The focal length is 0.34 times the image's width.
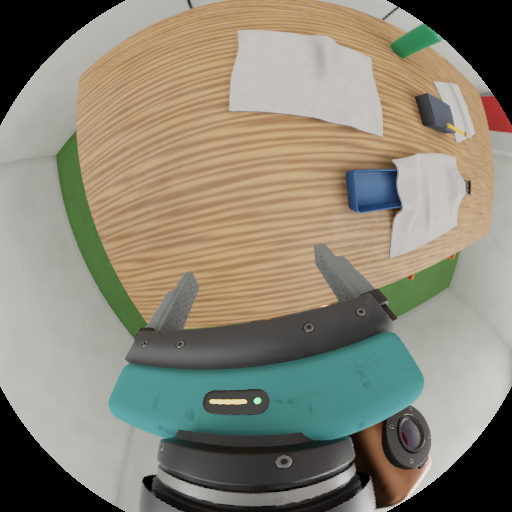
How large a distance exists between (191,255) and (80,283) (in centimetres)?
173.7

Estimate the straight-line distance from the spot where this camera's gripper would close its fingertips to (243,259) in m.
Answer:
0.20

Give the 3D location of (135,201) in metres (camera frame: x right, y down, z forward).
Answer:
(-0.249, -0.113, 0.286)

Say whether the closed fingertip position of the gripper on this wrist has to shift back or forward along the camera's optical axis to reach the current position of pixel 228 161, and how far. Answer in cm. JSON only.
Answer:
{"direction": "forward", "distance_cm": 11.5}

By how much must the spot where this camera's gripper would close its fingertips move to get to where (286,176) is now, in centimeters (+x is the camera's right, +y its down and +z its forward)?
(5.6, -15.1, 12.8)

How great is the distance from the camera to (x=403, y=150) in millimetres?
241

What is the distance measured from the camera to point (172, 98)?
202 millimetres

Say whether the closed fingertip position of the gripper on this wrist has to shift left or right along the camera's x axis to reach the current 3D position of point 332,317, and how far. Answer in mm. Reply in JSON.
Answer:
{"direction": "right", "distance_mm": 30}

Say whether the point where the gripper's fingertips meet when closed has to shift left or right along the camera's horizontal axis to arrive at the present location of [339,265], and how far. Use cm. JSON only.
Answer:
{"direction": "right", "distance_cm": 5.7}

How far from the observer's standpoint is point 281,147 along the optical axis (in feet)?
0.85

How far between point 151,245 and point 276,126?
34.2 cm

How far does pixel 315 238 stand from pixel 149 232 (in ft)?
1.13

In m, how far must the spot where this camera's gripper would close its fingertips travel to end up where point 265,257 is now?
0.20

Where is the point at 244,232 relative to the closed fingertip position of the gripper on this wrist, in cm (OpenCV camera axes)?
(-1.9, -5.5, 17.1)

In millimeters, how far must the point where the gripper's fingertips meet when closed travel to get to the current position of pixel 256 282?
224

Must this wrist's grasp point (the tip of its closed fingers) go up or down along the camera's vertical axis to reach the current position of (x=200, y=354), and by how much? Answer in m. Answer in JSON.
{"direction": "down", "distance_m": 0.025}

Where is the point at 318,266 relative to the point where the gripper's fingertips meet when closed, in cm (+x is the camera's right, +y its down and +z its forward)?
(5.6, -0.2, -1.1)

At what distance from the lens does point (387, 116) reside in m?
0.21

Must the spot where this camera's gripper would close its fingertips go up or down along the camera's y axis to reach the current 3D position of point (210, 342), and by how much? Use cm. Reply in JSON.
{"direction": "down", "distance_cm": 2.2}

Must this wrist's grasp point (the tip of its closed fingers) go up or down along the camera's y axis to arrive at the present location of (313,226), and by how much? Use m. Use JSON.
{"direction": "up", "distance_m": 0.068}
